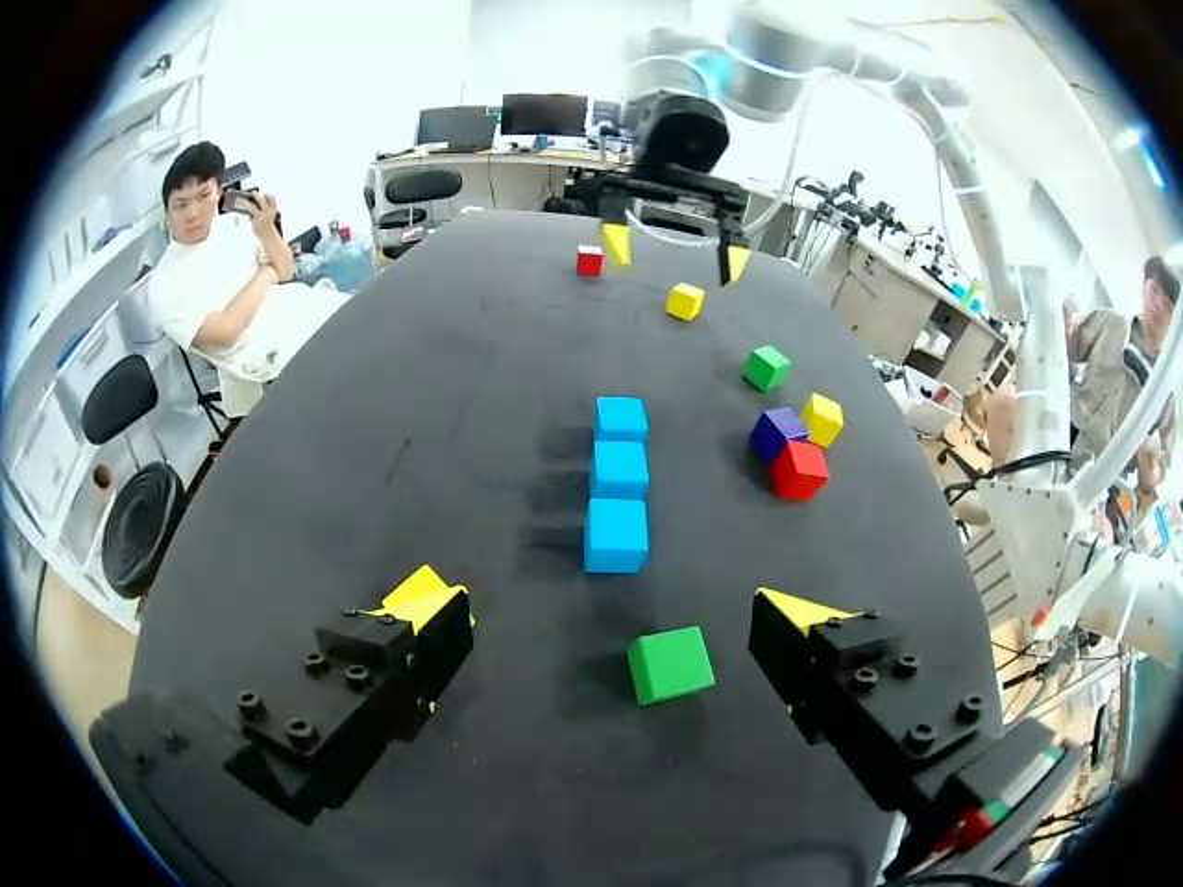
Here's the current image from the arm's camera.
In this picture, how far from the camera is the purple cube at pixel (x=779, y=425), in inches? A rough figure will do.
roughly 11 in
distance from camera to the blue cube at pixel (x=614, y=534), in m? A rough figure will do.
roughly 0.19 m
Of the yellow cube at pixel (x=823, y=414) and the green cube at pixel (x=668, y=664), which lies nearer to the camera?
the green cube
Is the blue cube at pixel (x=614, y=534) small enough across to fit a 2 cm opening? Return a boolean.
false
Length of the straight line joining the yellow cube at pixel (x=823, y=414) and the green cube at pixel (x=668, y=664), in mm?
roughly 239 mm
